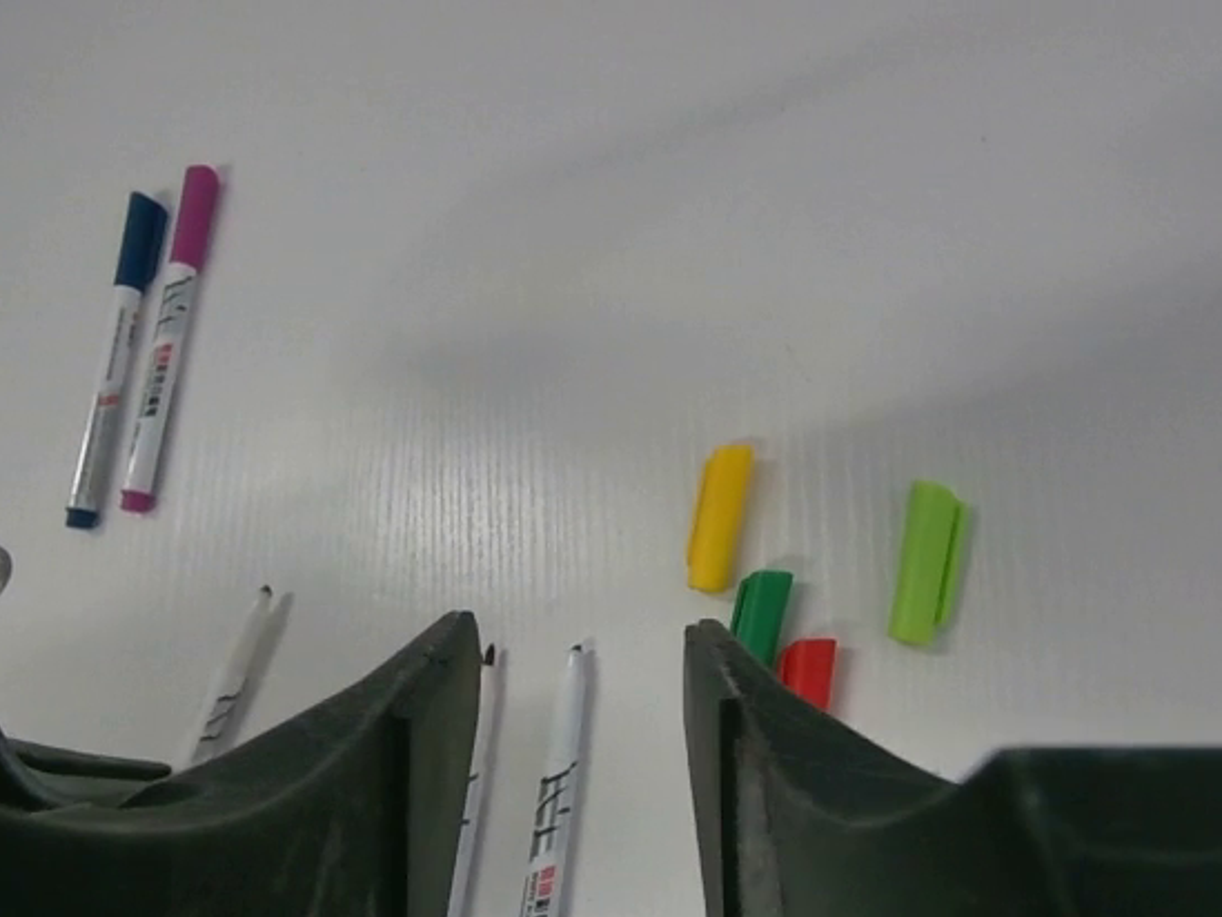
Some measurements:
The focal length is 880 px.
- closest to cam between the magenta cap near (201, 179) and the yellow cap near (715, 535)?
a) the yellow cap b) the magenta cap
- a
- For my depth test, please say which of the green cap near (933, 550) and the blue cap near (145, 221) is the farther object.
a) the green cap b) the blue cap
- b
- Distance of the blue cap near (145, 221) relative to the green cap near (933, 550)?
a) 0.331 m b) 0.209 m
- a
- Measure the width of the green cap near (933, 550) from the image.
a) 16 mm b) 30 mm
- a
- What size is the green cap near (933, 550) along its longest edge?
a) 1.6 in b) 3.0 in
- a
